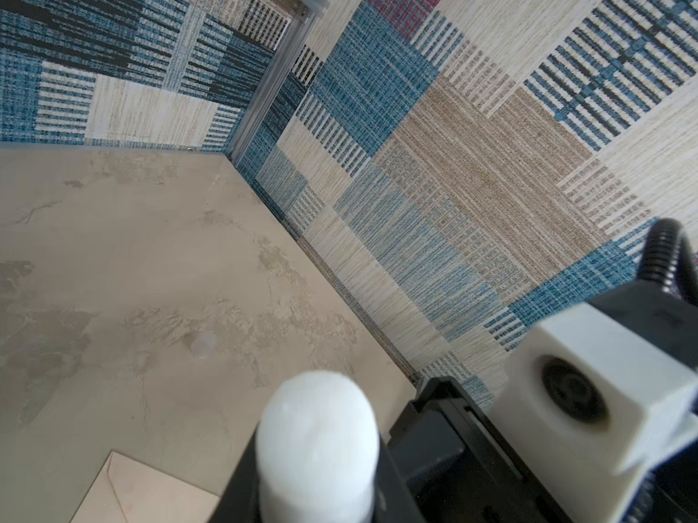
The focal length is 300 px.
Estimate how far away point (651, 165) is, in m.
0.46
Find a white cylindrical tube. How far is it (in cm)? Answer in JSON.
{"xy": [317, 435], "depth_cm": 5.5}
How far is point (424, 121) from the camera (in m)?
0.60
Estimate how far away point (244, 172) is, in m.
0.84
